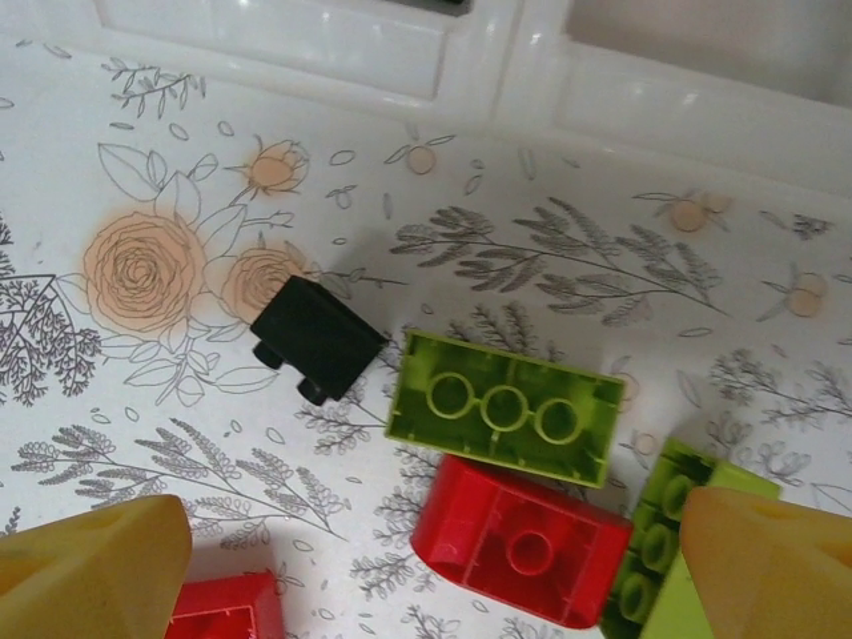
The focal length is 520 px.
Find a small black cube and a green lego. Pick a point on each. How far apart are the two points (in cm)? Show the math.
Small black cube: pixel (306, 329), depth ≈ 13.9 cm
Green lego: pixel (477, 402), depth ≈ 15.4 cm
Difference across the image ≈ 5.2 cm
Depth difference = 15.4 − 13.9 = 1.5 cm
Distance = √(difference across the image² + depth difference²) = √(5.2² + 1.5²) = 5.4 cm
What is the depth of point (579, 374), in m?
0.148
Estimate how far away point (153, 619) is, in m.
0.083
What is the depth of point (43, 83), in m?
0.170
